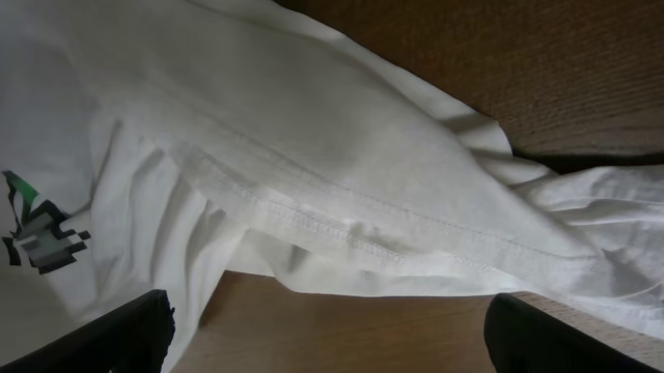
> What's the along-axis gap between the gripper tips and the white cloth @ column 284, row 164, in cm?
9.3
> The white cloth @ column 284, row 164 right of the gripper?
No.
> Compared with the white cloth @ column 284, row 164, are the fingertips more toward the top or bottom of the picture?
Bottom.
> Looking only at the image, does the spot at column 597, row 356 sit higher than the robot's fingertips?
No.
